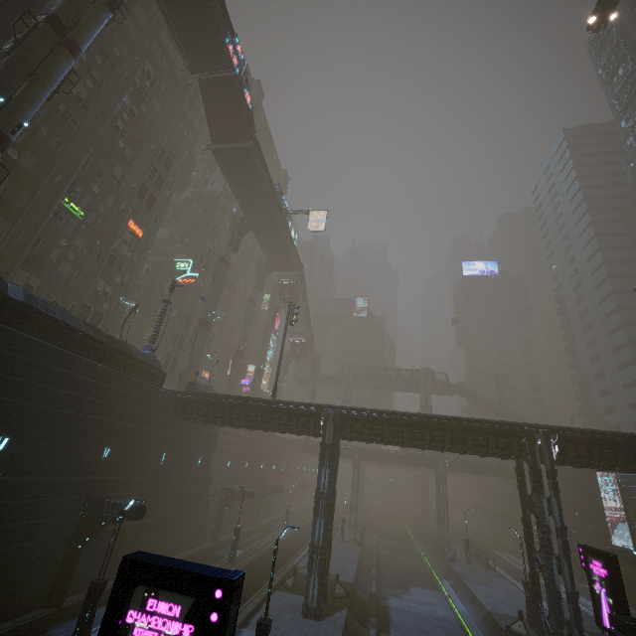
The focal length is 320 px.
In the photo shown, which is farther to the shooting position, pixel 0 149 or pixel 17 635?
pixel 0 149

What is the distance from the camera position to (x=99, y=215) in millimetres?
31125

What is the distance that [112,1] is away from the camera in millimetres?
23219

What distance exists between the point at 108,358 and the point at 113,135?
23.7 m

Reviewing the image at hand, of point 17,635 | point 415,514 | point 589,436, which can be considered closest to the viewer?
point 17,635

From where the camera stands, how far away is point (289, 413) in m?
23.6

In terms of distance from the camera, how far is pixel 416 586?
30.5m

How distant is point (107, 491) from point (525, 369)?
87808 millimetres

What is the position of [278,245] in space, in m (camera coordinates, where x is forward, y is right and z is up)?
(49.38, -6.09, 11.19)

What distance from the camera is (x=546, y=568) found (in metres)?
19.7

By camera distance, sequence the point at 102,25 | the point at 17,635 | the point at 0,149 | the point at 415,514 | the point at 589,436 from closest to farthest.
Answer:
the point at 17,635 → the point at 0,149 → the point at 589,436 → the point at 102,25 → the point at 415,514

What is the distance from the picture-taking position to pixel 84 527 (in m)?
17.3

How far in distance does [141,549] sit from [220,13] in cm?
4288

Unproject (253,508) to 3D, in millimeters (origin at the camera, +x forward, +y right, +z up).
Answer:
(43594, -8787, -26088)

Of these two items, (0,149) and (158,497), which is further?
(158,497)

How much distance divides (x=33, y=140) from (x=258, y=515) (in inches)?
1842

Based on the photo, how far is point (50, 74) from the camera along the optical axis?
19438mm

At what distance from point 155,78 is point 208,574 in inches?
1840

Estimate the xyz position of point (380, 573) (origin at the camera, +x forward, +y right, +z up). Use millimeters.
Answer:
(33000, 6445, -26555)

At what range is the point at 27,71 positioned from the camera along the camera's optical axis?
18250mm

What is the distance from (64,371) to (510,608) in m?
35.4

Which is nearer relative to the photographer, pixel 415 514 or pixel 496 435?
pixel 496 435

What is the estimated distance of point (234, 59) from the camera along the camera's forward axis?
28.3m
